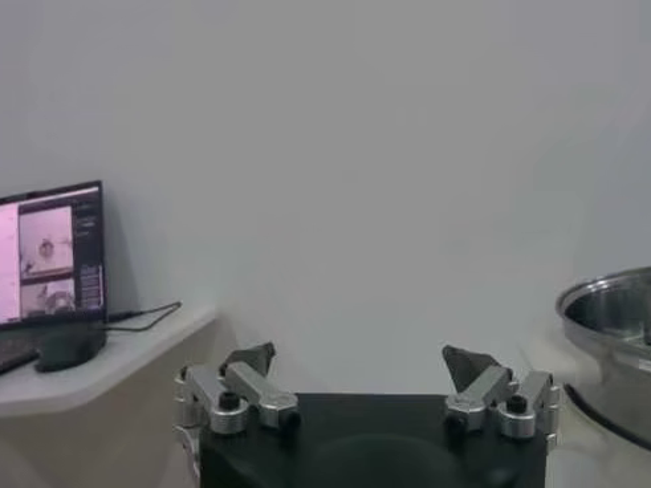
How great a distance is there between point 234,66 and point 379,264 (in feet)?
1.361

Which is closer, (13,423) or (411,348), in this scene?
(411,348)

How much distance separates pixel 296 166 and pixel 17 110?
1.835ft

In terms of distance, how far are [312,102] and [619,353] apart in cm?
57.4

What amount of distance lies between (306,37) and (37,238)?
59.3cm

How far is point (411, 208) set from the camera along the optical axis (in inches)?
27.47

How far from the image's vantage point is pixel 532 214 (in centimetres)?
65.5

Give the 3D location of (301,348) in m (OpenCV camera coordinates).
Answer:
(-0.041, 0.180, 0.758)

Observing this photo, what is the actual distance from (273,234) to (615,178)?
1.770 ft

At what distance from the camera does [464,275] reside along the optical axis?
68.7 cm

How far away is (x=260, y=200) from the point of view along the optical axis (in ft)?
2.476

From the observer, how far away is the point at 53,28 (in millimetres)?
815

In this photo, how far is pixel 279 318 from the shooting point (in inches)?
30.05

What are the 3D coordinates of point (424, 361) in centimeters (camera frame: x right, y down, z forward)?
(16.4, 19.3, 71.2)

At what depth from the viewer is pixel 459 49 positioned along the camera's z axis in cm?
65.9

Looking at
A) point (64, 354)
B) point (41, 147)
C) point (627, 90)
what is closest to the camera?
point (64, 354)

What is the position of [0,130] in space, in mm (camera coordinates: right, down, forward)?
(-623, -217, 857)

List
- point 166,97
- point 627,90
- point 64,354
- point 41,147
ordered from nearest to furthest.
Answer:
point 64,354 → point 627,90 → point 166,97 → point 41,147

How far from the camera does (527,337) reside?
26.45 inches

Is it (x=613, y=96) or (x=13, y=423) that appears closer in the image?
(x=613, y=96)

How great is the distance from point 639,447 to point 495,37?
0.576 m

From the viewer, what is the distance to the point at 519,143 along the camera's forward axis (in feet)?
2.135

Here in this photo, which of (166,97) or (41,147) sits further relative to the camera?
(41,147)
